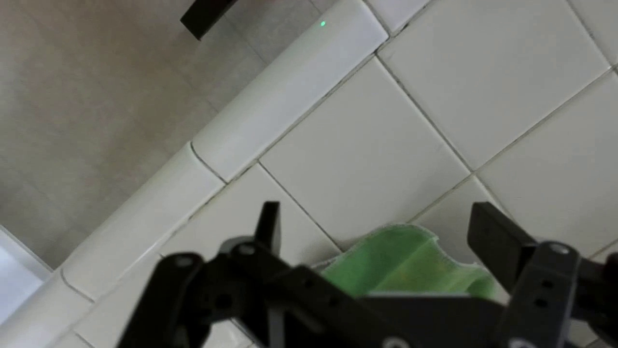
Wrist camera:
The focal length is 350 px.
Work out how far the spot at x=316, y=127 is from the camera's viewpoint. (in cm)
25.1 cm.
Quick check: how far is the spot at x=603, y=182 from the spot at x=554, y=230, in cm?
Somewhere around 4.6 cm.
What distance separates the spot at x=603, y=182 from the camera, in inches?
Somewhere near 10.0 in.
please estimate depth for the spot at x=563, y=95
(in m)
Estimated at 0.239 m.
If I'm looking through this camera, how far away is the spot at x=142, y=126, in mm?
Around 1259 mm.
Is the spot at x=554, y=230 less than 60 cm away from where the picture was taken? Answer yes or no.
yes
